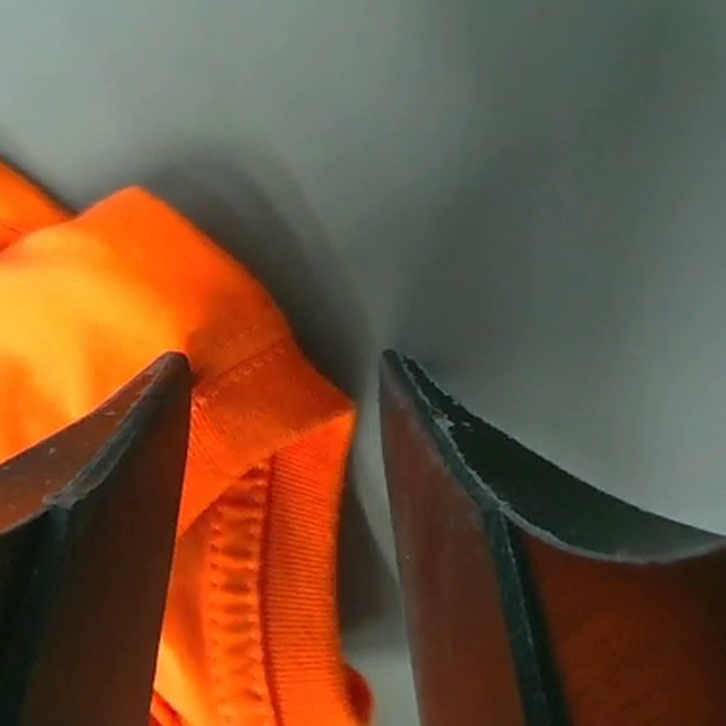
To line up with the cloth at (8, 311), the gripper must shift left.
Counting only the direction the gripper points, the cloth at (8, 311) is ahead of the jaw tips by 20 mm.
